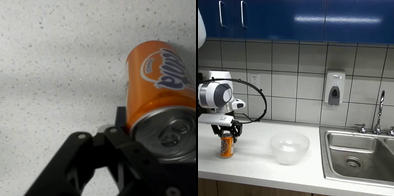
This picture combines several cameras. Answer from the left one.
> Estimate the distance from the camera to the orange Fanta can near <164, 96>. Answer in cm.
12.1
> How far back from the lens is pixel <107, 27> in cm?
19.9
> Does pixel <84, 26> sit beyond the 9 cm mark from the camera?
Yes.
> Could you estimate how far pixel <79, 84> is from the camera in cm?
23.2
> How far off is pixel <1, 121> from whoever took this picture in cm?
26.5
